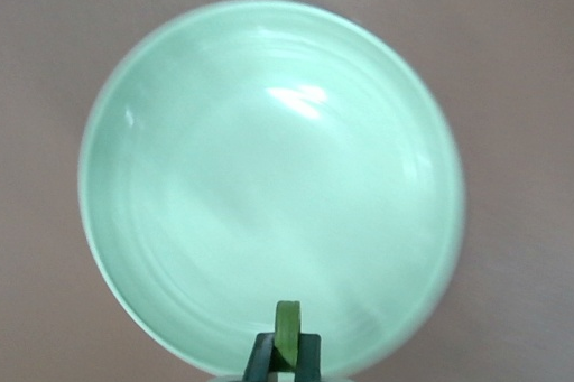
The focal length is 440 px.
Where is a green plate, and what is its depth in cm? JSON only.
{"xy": [271, 161], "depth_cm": 23.8}
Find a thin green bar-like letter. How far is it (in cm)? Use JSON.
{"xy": [288, 327], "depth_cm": 15.4}
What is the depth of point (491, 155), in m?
0.229
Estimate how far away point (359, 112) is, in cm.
22.4
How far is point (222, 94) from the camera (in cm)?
23.3
